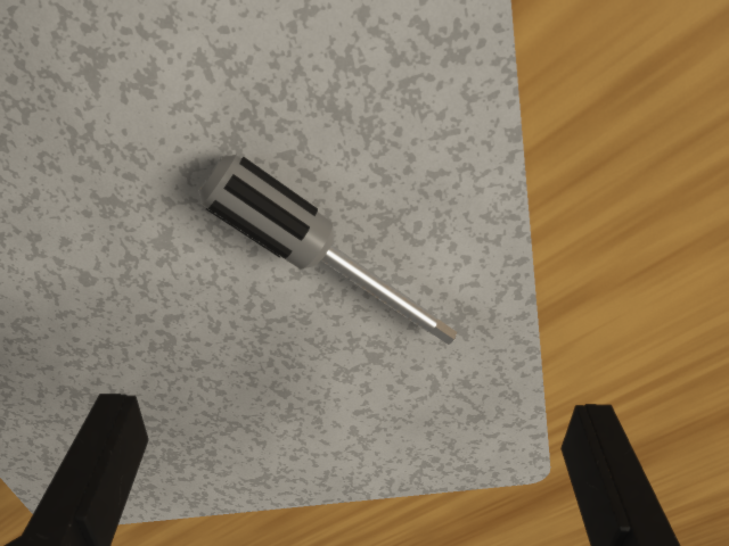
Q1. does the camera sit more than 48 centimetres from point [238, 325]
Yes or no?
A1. No

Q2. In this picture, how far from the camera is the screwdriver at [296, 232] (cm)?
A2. Approximately 19.0 centimetres

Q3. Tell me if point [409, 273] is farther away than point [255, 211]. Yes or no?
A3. Yes

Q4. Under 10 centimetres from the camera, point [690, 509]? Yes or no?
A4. No

